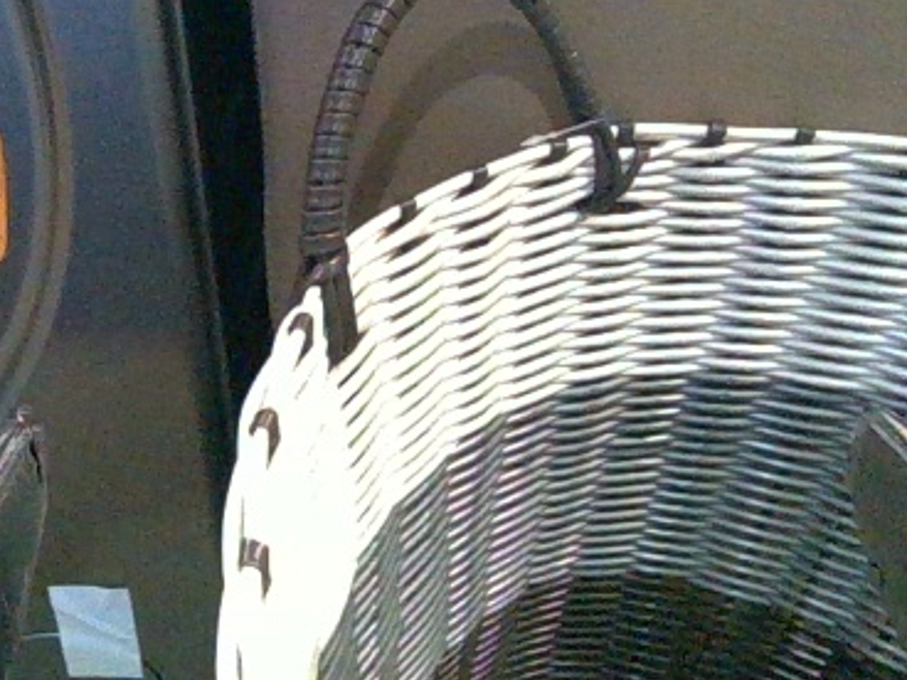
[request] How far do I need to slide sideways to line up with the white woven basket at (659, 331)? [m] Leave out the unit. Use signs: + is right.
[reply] +0.124
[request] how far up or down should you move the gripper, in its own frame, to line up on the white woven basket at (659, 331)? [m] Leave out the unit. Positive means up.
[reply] -0.176
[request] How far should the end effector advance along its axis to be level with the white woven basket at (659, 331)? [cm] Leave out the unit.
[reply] 25.5
